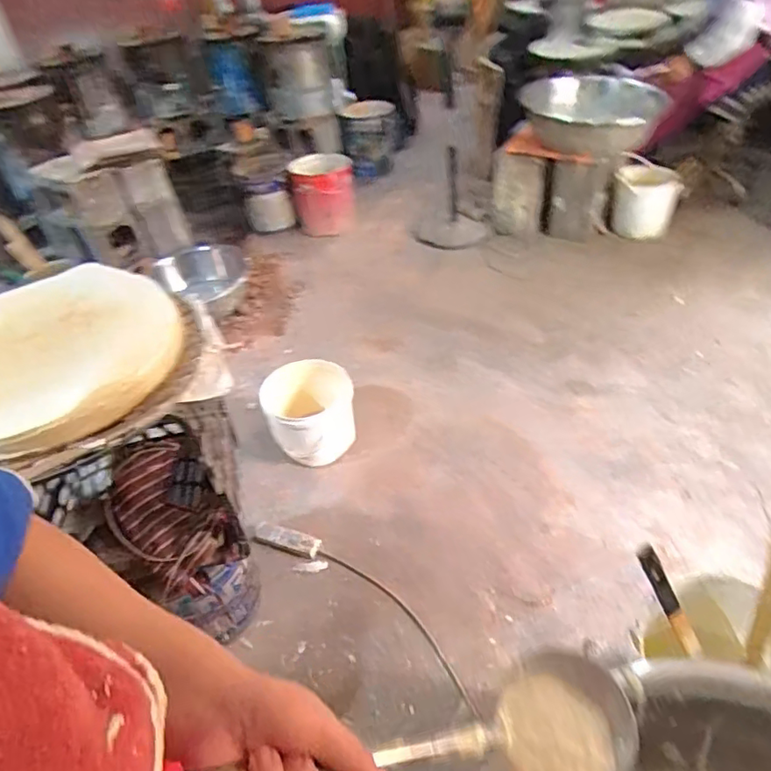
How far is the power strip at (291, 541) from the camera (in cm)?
158.1
